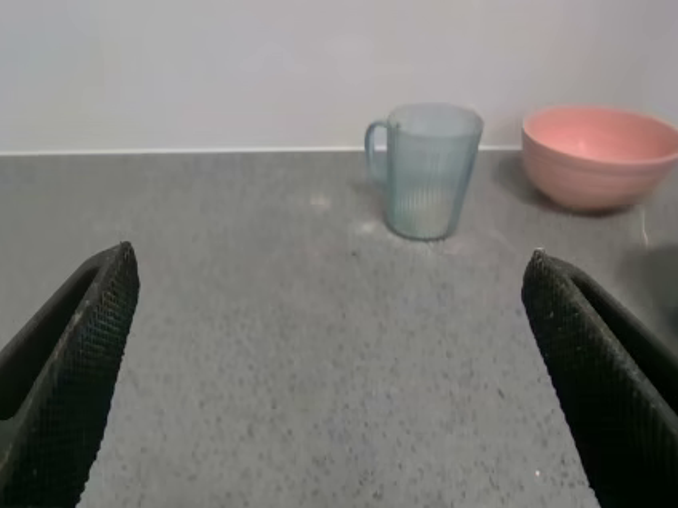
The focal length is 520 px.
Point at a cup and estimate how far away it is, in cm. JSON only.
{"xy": [448, 144], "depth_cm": 43.1}
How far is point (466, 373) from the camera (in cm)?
37.0
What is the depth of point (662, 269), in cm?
45.0
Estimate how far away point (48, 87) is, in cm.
66.3
